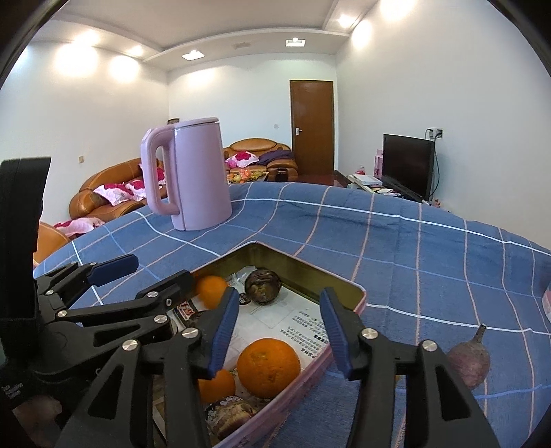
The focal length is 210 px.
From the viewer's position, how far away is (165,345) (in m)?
0.069

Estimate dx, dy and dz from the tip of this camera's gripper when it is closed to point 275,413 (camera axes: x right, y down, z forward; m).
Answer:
(-0.003, 0.067, -0.037)

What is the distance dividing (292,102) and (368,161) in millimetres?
2129

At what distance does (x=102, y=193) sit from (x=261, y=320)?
244.3cm

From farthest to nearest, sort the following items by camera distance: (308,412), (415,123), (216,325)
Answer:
1. (415,123)
2. (308,412)
3. (216,325)

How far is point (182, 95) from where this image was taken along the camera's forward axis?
341.1cm

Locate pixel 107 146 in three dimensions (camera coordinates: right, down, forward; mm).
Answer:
(-2511, -1337, 2129)

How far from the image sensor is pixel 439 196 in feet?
4.026

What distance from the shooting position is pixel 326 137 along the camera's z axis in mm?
3884

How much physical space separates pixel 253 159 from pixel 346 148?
1679mm

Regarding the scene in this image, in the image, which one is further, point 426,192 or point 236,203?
point 426,192

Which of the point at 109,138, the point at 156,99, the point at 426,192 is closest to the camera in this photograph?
the point at 426,192

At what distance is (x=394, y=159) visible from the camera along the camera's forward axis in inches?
62.82

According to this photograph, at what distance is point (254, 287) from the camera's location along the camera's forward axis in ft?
0.693

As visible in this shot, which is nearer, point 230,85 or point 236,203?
point 236,203

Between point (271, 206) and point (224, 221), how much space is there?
0.338 feet

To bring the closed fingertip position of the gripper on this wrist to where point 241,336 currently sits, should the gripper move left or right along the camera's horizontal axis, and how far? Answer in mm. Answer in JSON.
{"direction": "left", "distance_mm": 35}

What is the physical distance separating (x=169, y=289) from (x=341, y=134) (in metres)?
4.246

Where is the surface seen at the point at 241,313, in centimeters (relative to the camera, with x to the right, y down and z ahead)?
(-3.8, 7.9, 20.9)

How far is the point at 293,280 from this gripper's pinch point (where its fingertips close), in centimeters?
11.0

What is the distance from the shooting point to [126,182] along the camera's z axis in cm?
221.4

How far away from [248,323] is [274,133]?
422.2 cm

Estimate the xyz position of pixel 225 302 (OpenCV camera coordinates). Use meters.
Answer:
(-0.027, 0.033, 0.101)

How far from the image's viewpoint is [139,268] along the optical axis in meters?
0.272

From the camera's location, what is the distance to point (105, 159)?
2.160m

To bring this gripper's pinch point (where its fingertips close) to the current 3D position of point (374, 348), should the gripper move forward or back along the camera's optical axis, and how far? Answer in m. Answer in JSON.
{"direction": "back", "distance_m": 0.066}

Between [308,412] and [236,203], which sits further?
[236,203]
